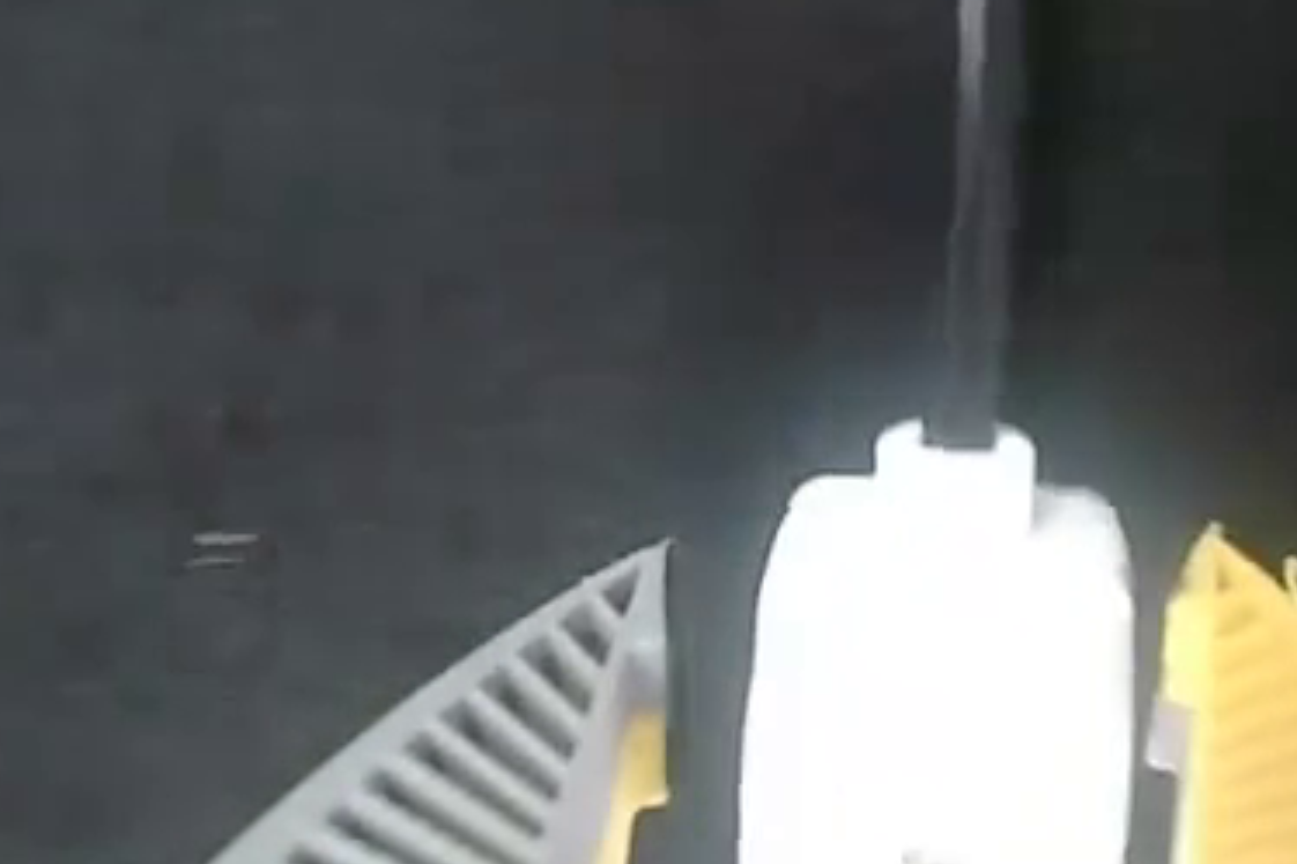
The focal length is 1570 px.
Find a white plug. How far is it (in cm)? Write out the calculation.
Location: (938, 740)
Opposite edges: (742, 754), (1129, 782)
Apparent size = sqrt((1129 - 742)^2 + (782 - 754)^2) = 388 px
Actual size: about 2.8 cm
Distance = focal length * actual size / apparent size = 1570 * 2.8 / 388 = 11.3 cm
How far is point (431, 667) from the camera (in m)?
0.14
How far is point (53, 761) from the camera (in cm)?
13.7
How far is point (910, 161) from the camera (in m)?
0.12
